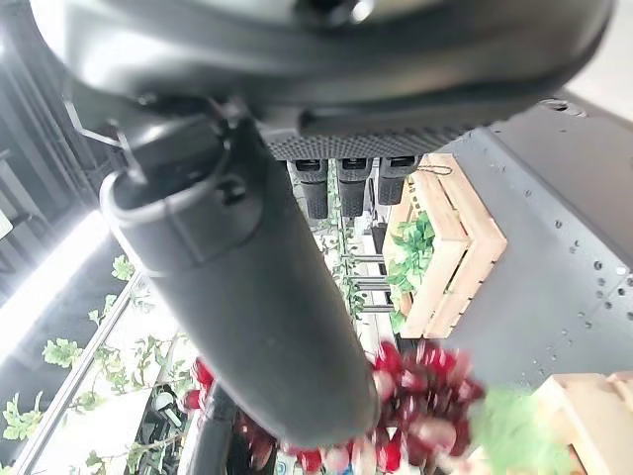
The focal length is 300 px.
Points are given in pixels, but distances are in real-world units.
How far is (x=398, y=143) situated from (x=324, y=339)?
5.4 cm

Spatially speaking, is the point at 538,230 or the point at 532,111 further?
the point at 532,111

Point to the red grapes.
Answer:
(415, 396)

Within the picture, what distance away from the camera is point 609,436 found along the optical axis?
283mm

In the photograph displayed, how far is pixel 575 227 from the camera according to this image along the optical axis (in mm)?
429

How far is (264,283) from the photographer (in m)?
0.062

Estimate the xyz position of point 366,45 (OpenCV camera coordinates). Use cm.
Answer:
(0.8, -3.0, 4.5)

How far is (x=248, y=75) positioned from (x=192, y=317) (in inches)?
1.85

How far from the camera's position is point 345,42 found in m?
0.045

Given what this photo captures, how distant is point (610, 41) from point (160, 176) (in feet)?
3.615

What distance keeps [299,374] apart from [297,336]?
1.2 centimetres

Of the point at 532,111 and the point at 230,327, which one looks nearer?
the point at 230,327

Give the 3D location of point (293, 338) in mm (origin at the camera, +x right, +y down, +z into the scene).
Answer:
(-5, 22, 69)

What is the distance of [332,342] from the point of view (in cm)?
7.6

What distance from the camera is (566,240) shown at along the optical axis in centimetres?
44.4

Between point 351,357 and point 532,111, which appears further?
point 532,111

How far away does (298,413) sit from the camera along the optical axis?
81 mm

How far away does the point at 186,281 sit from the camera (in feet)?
0.189
